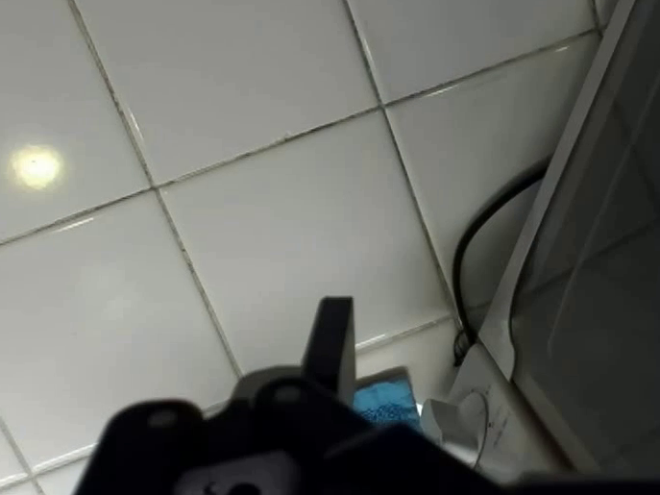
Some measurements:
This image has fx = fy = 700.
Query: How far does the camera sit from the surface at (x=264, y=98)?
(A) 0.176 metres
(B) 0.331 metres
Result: (B) 0.331 metres
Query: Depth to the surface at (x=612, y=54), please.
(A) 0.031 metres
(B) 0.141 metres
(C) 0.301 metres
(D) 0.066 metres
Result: (C) 0.301 metres
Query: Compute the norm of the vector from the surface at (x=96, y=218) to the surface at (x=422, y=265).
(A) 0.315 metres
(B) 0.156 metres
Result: (B) 0.156 metres
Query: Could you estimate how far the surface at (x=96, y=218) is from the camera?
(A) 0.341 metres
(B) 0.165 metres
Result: (A) 0.341 metres
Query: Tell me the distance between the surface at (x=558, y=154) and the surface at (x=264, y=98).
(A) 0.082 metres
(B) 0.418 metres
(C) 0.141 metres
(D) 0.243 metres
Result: (C) 0.141 metres
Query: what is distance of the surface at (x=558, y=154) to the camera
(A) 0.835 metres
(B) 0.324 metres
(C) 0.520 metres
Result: (B) 0.324 metres
